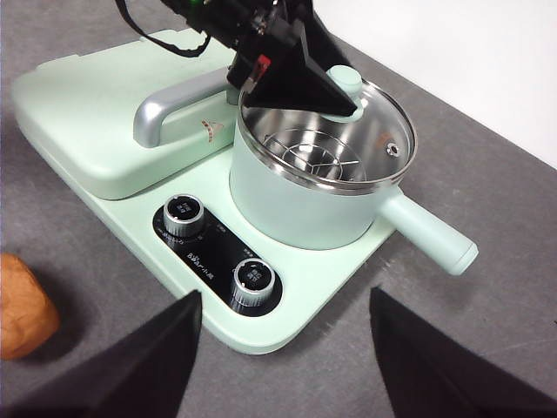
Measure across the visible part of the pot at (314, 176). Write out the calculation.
True size ≈ 14.7 cm
Opposite edges: (346, 244), (374, 85)
Apparent size = sqrt((374 - 346)^2 + (244 - 85)^2) = 161 px
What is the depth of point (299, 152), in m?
0.394
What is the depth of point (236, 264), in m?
0.329
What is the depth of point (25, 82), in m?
0.367
